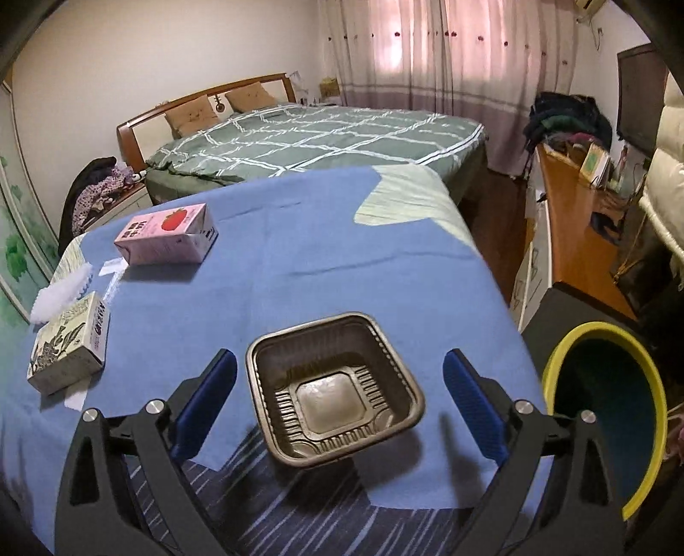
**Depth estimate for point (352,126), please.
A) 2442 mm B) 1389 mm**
B

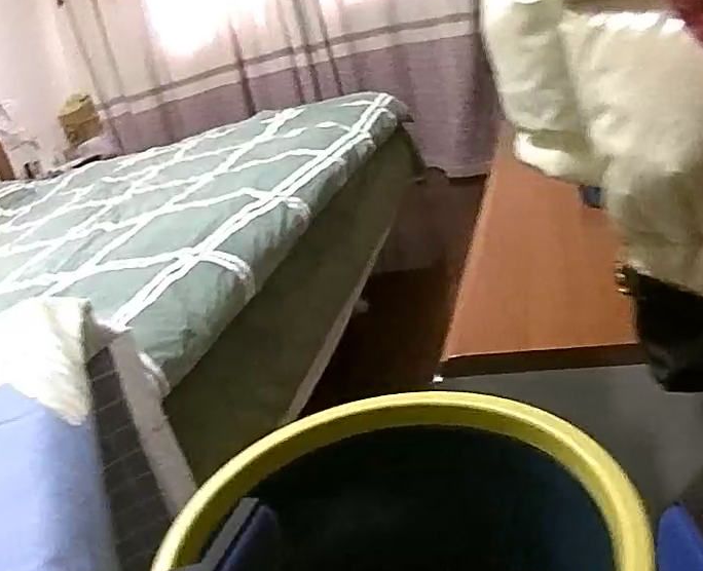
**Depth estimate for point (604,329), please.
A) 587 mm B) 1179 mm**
A

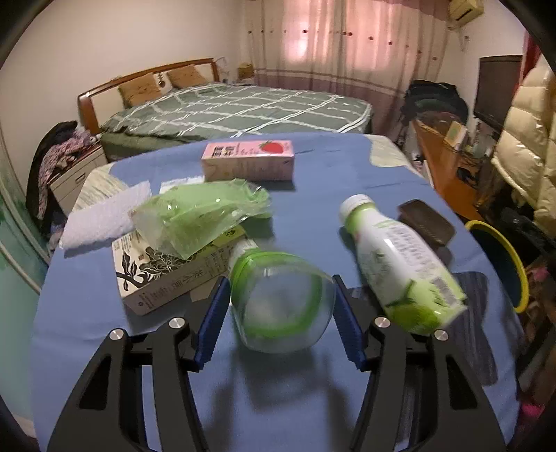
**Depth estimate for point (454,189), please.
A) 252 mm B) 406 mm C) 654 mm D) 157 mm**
C

